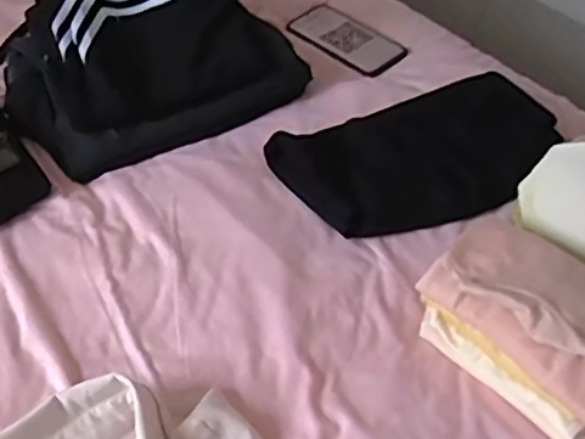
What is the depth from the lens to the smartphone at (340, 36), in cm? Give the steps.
Edges: (301, 14), (394, 65)
Physical size parallel to the image plane: about 14.3 cm
Size in pixels = sqrt((394 - 301)^2 + (65 - 14)^2) = 106 px
Focal length: about 710 px
Distance from the camera = focal length * physical size / size in pixels = 710 * 14.3 / 106 = 95.8 cm
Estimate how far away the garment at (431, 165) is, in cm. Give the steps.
Edges: (295, 195), (556, 119)
Physical size parallel to the image plane: about 29.7 cm
Size in pixels = sqrt((556 - 295)^2 + (195 - 119)^2) = 272 px
Distance from the camera = focal length * physical size / size in pixels = 710 * 29.7 / 272 = 77.5 cm
